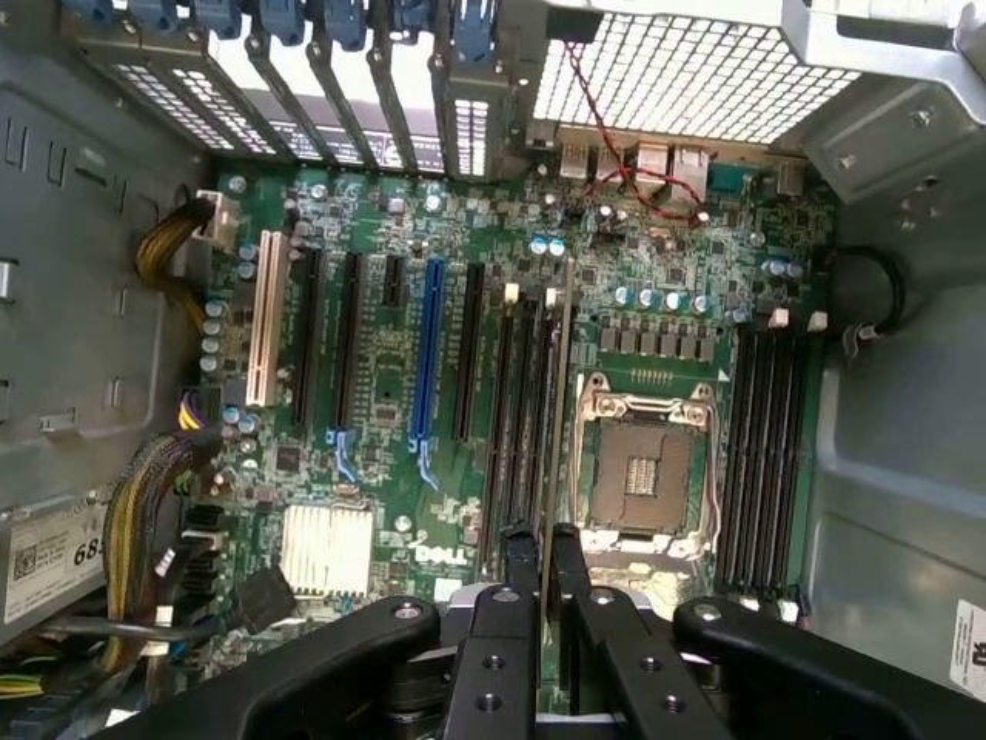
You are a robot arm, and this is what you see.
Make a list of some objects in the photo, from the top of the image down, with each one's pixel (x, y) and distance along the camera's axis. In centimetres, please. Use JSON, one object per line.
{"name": "red wire", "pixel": [626, 173], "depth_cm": 29.6}
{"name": "black yellow cable bundle", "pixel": [157, 247], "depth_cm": 23.9}
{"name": "black memory slot", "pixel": [395, 270], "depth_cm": 30.5}
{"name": "black memory slot", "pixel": [308, 336], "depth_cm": 30.3}
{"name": "black memory slot", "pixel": [549, 336], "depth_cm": 31.2}
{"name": "black memory slot", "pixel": [469, 339], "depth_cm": 30.9}
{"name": "blue expansion slot", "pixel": [429, 343], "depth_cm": 30.3}
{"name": "black memory slot", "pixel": [345, 347], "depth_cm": 30.6}
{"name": "black memory slot", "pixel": [803, 347], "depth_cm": 31.5}
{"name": "black memory slot", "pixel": [766, 347], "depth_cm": 31.5}
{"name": "green computer motherboard", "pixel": [404, 372], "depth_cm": 31.3}
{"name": "black memory slot", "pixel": [743, 386], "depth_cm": 31.6}
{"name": "black memory slot", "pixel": [780, 406], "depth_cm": 31.7}
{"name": "black memory slot", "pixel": [518, 460], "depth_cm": 31.2}
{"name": "black memory slot", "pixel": [492, 503], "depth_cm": 31.2}
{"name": "black yellow cable bundle", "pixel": [131, 517], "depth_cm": 22.6}
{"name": "black cable connector", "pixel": [264, 598], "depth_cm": 26.0}

